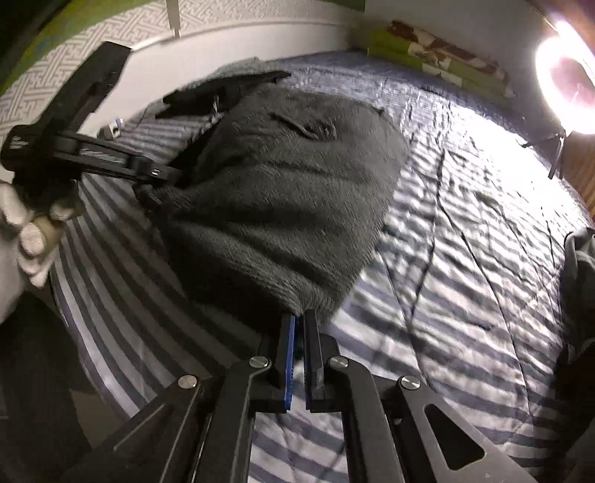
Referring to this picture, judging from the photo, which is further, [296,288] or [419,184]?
[419,184]

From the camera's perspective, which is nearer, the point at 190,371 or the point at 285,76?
the point at 190,371

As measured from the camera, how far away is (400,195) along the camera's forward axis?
208 mm

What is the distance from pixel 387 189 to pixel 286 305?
0.128 meters

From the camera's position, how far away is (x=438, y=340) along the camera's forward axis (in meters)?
0.129

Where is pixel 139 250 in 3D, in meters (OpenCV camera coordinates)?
(-0.154, -0.003, 0.182)

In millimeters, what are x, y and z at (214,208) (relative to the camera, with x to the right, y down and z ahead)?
(-59, -32, 149)

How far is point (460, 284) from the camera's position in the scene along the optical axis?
5.97 inches

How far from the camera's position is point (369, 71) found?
55.4 centimetres

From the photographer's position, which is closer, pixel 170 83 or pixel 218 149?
pixel 218 149

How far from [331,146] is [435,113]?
0.379m

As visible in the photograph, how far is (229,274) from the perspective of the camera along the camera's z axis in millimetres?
133

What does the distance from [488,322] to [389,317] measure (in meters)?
0.094

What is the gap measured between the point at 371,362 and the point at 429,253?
10.4 centimetres

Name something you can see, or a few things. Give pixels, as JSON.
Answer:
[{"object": "bright ring light", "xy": [565, 74]}]

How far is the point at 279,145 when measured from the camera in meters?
0.163

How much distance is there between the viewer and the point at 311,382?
70mm

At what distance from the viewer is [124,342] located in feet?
0.436
